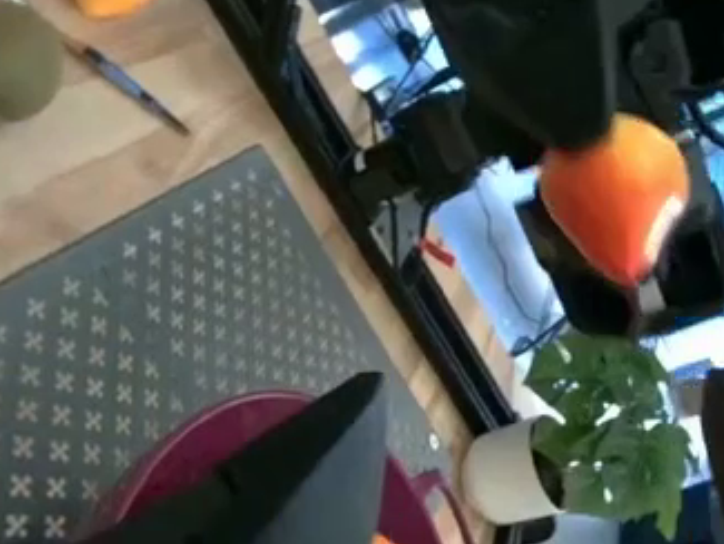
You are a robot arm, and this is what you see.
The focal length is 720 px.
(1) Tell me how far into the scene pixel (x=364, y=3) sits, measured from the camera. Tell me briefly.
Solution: Around 294 cm.
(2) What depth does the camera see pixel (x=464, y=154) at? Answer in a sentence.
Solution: I'd estimate 64 cm.
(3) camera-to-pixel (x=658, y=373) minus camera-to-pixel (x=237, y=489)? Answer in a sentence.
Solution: I'd say 56 cm.
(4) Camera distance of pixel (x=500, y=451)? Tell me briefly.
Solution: Around 69 cm.
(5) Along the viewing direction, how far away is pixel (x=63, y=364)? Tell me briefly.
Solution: About 25 cm.
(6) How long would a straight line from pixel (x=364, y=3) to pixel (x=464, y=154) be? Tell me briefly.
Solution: Roughly 250 cm.
